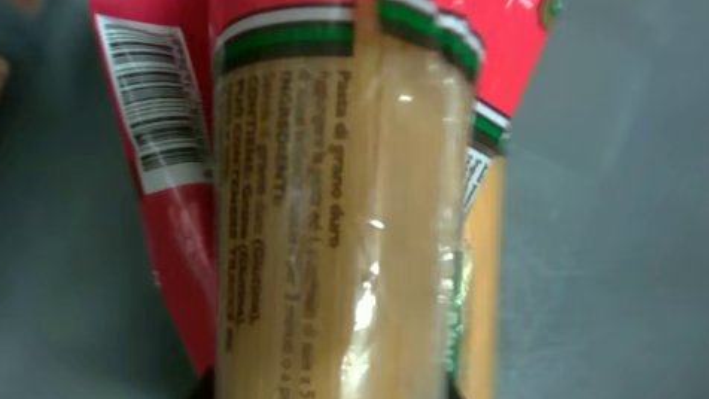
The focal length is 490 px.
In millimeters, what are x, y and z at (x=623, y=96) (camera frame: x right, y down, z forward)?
(66, -26, 127)

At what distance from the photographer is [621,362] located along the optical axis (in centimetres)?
12.2

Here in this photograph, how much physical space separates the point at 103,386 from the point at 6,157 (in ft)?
0.178

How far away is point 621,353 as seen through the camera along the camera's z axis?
122 millimetres

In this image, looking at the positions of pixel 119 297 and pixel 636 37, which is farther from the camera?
pixel 636 37

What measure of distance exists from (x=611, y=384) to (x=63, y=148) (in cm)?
14.0

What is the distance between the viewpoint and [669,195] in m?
0.127

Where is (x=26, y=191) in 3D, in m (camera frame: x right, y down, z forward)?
(-0.071, -0.002, 0.098)

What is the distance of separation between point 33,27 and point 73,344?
0.068 m

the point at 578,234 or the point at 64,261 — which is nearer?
the point at 64,261

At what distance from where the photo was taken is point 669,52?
128mm

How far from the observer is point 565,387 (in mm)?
120

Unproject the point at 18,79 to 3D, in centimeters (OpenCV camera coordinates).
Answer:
(-6.9, -2.5, 9.4)

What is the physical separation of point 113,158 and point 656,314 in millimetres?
135

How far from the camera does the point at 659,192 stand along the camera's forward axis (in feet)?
0.417

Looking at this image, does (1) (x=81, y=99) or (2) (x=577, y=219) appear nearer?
(1) (x=81, y=99)

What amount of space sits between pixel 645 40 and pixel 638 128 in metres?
0.022

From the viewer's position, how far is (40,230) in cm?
10.0

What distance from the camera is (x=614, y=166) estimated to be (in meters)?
0.126

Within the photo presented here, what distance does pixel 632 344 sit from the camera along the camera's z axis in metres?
0.123
